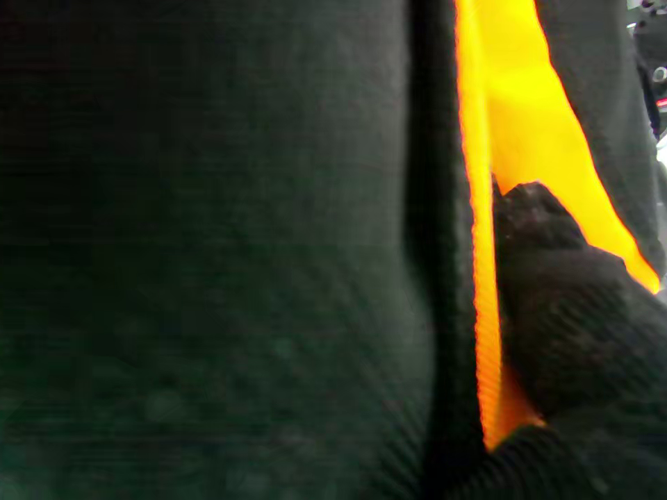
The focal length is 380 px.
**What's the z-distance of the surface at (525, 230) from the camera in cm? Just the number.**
7.8

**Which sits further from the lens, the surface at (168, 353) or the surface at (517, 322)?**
surface at (517, 322)

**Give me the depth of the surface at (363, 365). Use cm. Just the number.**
5.0

